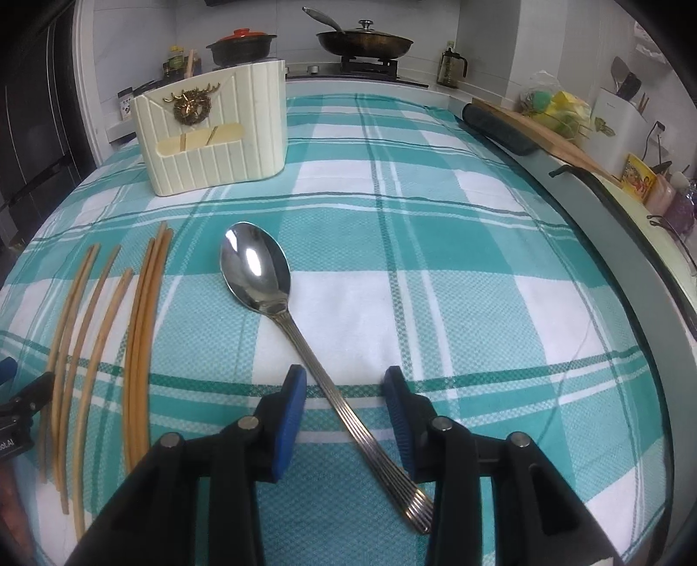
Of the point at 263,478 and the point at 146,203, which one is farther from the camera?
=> point at 146,203
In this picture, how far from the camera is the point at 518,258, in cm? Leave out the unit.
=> 19.0
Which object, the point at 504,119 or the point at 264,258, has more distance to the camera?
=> point at 504,119
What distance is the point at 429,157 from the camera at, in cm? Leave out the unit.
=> 30.3
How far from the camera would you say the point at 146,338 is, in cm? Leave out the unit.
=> 12.8
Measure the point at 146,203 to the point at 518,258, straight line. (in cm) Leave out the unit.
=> 38.2
